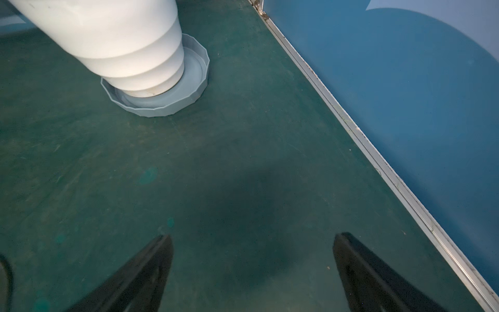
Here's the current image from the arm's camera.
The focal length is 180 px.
Relative to the gripper, how far over to the left or right is the grey saucer at pixel x=163, y=104? Answer: left 4.4 inches
Please report the up or down distance, in the wrist camera image, between the gripper's pointing line and the grey saucer at pixel x=163, y=104. Answer: up 1.5 inches
What depth does the camera see the grey saucer at pixel x=163, y=104 at? Answer: approximately 8.9 inches
